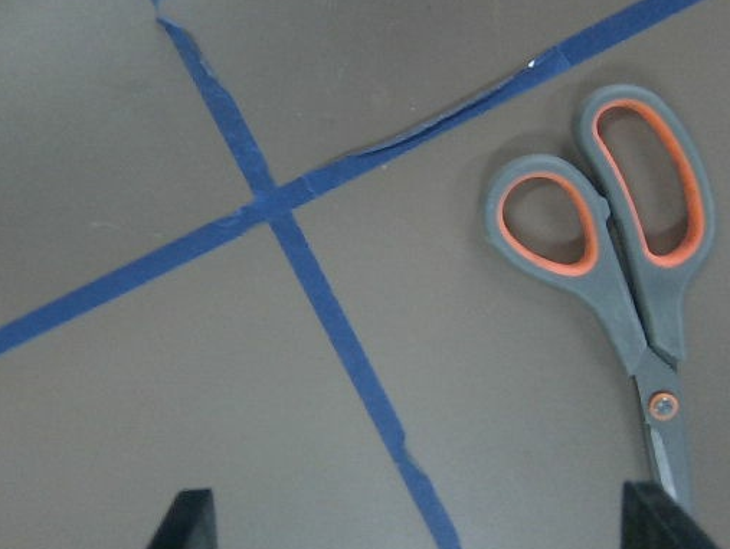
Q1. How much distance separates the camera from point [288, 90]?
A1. about 0.243 metres

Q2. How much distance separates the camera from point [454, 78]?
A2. about 0.240 metres

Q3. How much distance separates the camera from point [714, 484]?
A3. about 0.269 metres

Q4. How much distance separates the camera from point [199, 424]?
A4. about 0.272 metres

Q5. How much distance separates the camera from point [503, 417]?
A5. about 0.266 metres

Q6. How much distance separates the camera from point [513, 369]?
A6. about 0.262 metres

